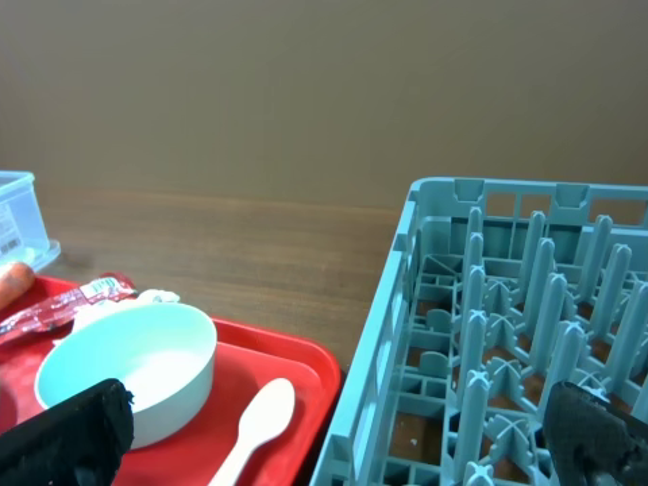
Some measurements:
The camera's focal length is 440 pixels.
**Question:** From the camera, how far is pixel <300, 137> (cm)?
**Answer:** 62.8

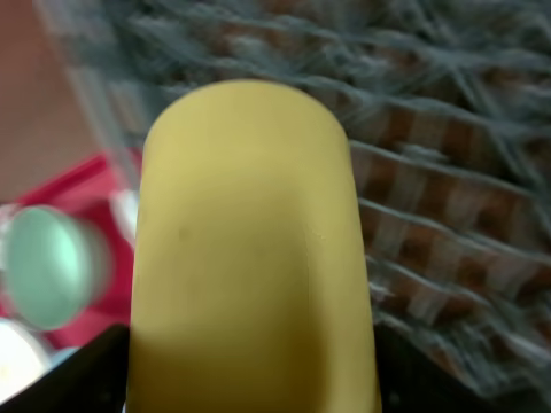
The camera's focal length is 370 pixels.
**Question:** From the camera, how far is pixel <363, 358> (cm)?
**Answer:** 8.7

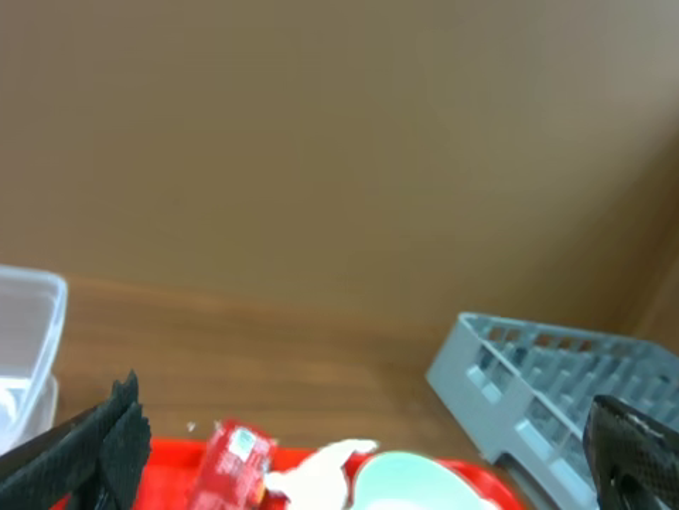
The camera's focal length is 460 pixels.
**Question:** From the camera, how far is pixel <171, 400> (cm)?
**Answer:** 44.5

